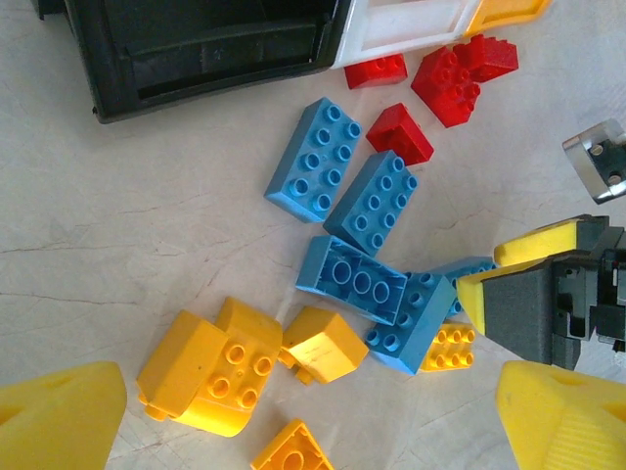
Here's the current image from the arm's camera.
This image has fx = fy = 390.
tool tip to the yellow lego @ column 320, row 343: 10.7cm
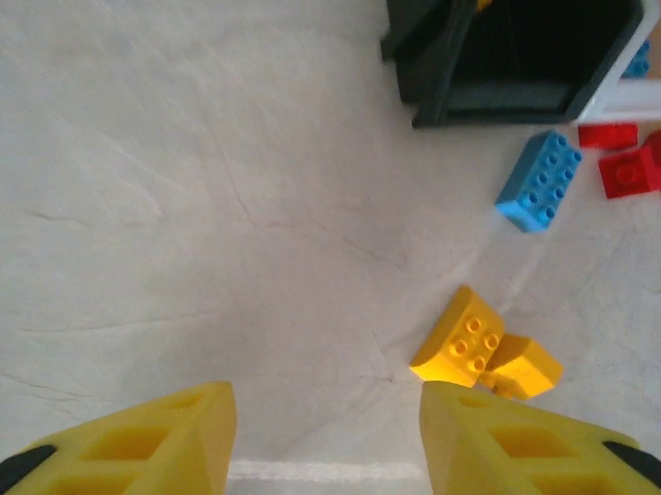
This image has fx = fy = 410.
tool tip to the blue lego @ column 533, row 193: 22.0cm
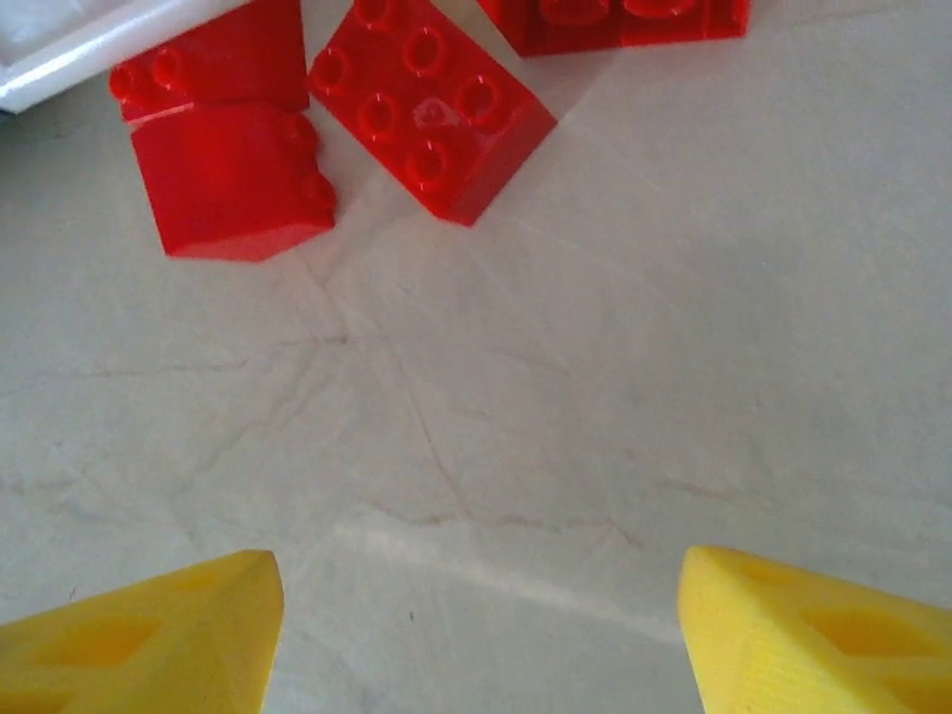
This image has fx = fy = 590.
tool tip to the red lego @ column 432, row 104: 9.2cm
